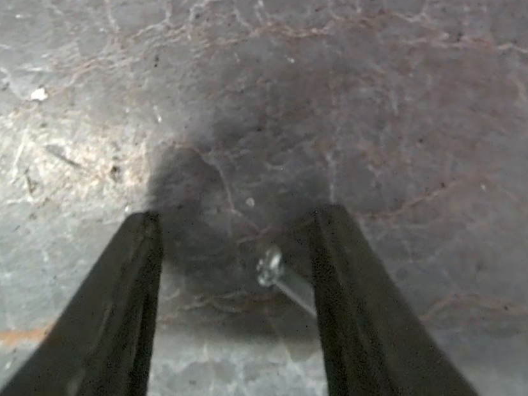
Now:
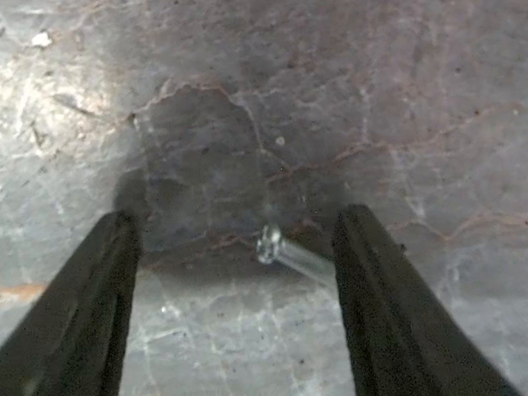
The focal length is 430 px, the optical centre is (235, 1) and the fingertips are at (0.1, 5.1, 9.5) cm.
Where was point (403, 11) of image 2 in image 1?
[363, 81]
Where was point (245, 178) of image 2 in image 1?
[217, 238]
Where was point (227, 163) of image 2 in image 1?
[200, 221]
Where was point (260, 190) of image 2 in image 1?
[231, 251]
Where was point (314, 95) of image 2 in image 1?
[282, 159]
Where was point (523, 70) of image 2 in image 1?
[487, 143]
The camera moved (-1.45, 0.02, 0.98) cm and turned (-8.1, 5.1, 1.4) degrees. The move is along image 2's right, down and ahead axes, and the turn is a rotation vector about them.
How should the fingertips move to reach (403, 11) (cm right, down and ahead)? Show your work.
In image 1: (363, 81)
Lens distortion: small
With the camera's turn undone = (363, 81) rotated by (8.1, -5.1, -1.4) degrees = (322, 16)
Disparity in x = 322 − 403 = -81 px
Pixels from centre = 322 − 235 = 87 px
Depth = (focal length × move right − pixels from centre × move ahead) ÷ disparity = (430 × (-1.45) − 87 × 0.98) ÷ (-81) = (-623.5 − 85.26) ÷ (-81) = -708.76 ÷ (-81) = 8.8 cm
Right of the camera = (x − centre x) × depth ÷ focal length = (403 − 235) × 8.8 ÷ 430 = 3.4 cm
Down from the camera = (y − centre y) × depth ÷ focal length = (11 − 1) × 8.8 ÷ 430 = 0.2 cm
Offset = (right, down, depth) − fingertips = (3.4, 0.2, 8.8) − (0.1, 5.1, 9.5) = (3.3, -4.9, -0.7) cm
Would the fingertips close on that exact spot? no
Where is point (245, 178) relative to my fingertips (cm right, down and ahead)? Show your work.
In image 1: (217, 238)
Lens distortion: small
With the camera's turn undone = (217, 238) rotated by (8.1, -5.1, -1.4) degrees = (186, 166)
Disparity in x = 186 − 245 = -59 px
Pixels from centre = 186 − 235 = -49 px
Depth = (focal length × move right − pixels from centre × move ahead) ÷ disparity = (430 × (-1.45) − (-49) × 0.98) ÷ (-59) = (-623.5 − (-48.02)) ÷ (-59) = -575.48 ÷ (-59) = 9.8 cm
Right of the camera ≈ 0.2 cm
Down from the camera ≈ 3.8 cm
Offset = (right, down, depth) − fingertips = (0.2, 3.8, 9.8) − (0.1, 5.1, 9.5) = (0.1, -1.3, 0.3) cm
Would the fingertips close on that exact spot? maybe
